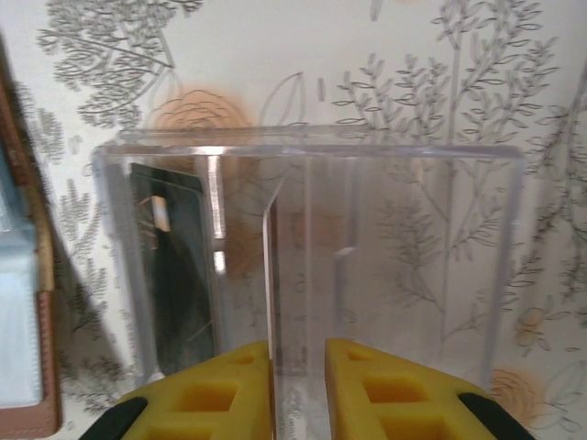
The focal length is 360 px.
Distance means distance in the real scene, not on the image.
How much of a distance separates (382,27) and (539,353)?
5.98 inches

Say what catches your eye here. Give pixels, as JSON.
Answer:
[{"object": "thin sheet", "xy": [271, 303]}]

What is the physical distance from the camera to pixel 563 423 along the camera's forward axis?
0.167 metres

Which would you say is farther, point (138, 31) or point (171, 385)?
point (138, 31)

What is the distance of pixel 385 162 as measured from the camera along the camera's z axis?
0.439ft

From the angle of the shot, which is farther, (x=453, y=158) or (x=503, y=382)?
(x=503, y=382)

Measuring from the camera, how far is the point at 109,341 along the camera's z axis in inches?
6.34

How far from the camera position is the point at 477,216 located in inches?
5.49

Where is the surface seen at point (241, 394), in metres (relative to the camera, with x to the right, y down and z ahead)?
(-0.010, 0.032, 0.065)

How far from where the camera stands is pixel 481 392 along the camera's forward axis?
64 mm

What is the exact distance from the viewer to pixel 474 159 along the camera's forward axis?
13.4 cm

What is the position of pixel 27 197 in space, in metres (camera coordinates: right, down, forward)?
(-0.107, -0.009, 0.141)

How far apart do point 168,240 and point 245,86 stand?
0.212 ft

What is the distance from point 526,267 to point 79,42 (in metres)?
0.191

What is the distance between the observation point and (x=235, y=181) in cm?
13.5

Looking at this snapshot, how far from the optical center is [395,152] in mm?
133

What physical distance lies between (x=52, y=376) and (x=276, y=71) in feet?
0.490
